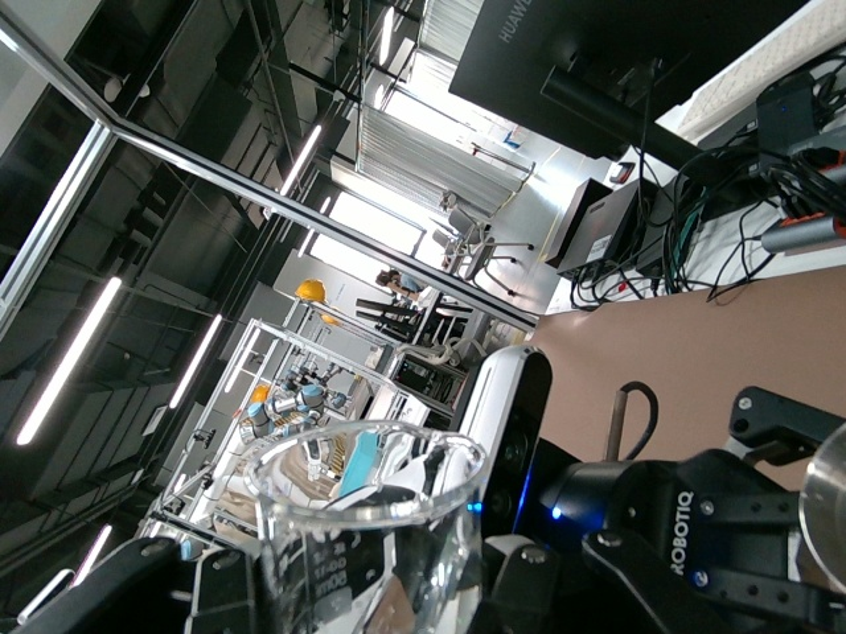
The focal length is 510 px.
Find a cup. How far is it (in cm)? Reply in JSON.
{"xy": [406, 558], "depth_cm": 9.6}
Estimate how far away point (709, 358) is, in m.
0.627
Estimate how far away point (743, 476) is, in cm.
16.4
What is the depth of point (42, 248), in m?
1.131
